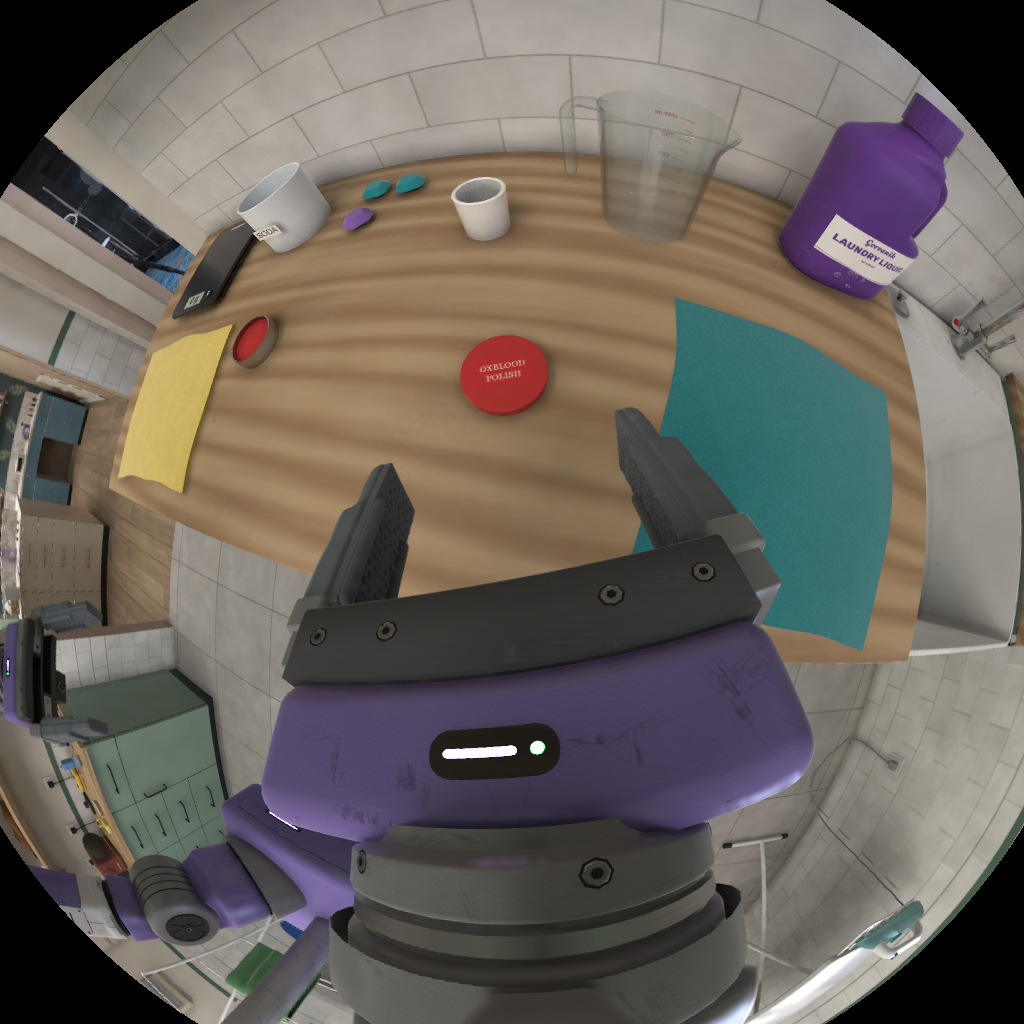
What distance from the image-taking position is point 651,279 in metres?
0.285

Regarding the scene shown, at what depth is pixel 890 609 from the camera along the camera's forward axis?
21.7cm

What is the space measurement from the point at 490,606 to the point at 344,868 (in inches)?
20.60

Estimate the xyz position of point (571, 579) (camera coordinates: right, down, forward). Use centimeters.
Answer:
(1.1, 1.3, 6.6)

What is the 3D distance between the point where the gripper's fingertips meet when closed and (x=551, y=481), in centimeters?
13.0

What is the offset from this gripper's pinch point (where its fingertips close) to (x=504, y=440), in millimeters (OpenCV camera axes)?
(-4, -36, 134)

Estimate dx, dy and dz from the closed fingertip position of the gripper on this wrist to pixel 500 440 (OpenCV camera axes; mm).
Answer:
(-7, -36, 135)

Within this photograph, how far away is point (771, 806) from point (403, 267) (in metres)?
2.082

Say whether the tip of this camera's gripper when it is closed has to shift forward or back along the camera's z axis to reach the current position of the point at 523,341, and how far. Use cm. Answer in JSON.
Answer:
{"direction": "forward", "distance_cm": 13.1}

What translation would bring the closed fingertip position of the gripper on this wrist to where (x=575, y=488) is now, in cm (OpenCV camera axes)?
(5.1, 0.3, 12.3)

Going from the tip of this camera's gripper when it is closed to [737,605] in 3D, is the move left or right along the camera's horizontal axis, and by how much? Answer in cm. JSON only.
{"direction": "right", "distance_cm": 4.0}

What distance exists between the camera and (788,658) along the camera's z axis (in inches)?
9.21

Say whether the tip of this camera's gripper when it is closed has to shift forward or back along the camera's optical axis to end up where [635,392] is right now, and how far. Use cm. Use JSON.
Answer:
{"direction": "forward", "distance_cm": 12.4}

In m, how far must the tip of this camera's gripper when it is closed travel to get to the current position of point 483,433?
0.145

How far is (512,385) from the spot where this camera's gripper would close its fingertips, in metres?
0.151

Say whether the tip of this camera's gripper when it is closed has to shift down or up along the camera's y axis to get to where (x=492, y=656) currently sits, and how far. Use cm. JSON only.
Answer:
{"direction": "down", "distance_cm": 4.5}

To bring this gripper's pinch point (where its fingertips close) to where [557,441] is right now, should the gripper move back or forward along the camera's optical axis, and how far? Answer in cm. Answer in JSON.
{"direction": "forward", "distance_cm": 12.8}

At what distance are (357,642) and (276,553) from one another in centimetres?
31.7

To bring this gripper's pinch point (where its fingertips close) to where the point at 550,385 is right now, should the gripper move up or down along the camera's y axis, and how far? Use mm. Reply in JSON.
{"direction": "up", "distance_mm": 84}

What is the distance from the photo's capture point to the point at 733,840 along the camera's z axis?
0.910 meters
